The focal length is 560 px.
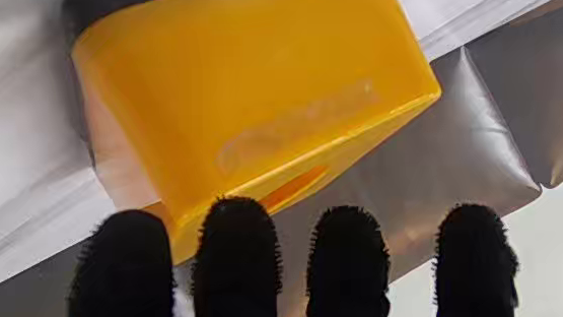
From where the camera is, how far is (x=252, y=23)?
0.177 metres

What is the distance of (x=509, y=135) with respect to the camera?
2.046ft

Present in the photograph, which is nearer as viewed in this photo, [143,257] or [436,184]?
[143,257]

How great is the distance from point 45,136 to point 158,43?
122mm

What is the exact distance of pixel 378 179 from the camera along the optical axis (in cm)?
57.7

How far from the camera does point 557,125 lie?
0.639 m

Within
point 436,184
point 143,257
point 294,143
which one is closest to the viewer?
point 143,257

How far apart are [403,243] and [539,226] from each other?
0.167 m

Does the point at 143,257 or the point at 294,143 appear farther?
the point at 294,143

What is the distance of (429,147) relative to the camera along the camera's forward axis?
600mm

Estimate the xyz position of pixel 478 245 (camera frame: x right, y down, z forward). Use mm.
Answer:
(44, 19, 120)

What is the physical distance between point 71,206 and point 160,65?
26.4 cm

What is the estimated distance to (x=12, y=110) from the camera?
227mm

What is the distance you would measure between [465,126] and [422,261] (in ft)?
0.541

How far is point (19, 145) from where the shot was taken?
25.9 centimetres

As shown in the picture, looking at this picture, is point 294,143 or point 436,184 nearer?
point 294,143

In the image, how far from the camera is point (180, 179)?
163mm

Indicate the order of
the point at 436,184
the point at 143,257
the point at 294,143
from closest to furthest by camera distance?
1. the point at 143,257
2. the point at 294,143
3. the point at 436,184

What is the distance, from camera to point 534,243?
585 millimetres

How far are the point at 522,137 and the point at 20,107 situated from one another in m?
0.548

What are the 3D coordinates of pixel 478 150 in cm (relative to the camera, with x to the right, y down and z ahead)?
(22.2, -0.8, 61.0)

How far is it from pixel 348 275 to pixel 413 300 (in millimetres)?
459

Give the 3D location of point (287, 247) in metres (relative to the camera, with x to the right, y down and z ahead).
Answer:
(0.007, 0.087, 0.534)
